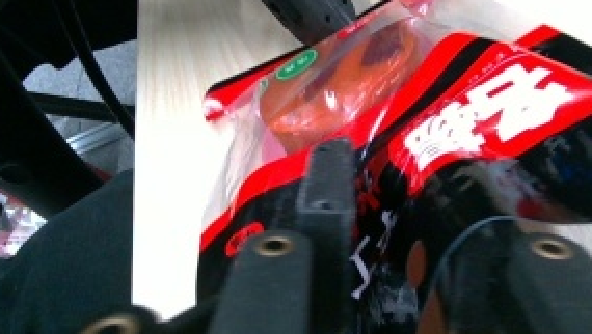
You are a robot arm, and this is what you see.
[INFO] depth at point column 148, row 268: 6.9 inches.
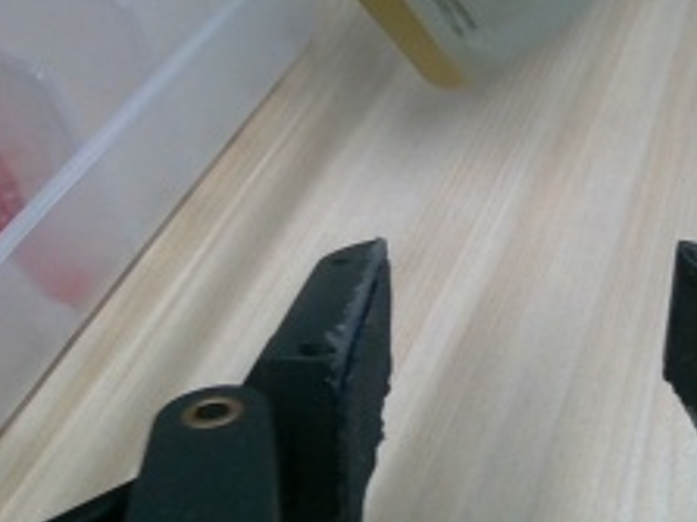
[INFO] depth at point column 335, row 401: 2.9 inches.
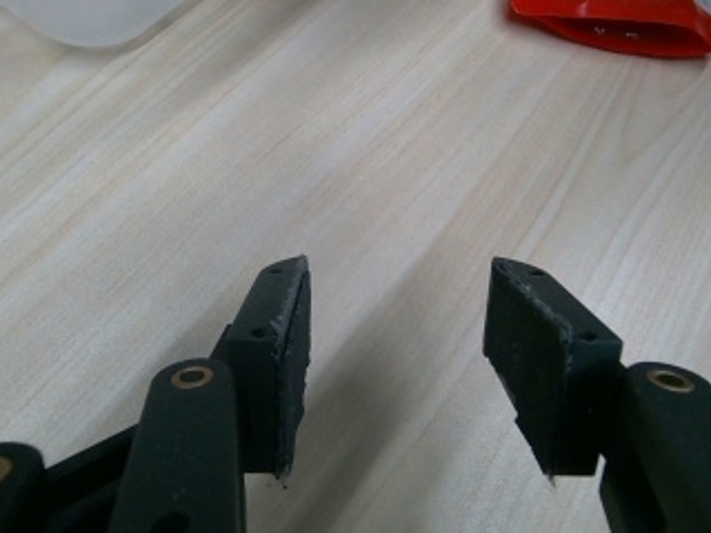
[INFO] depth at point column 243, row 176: 5.9 inches.
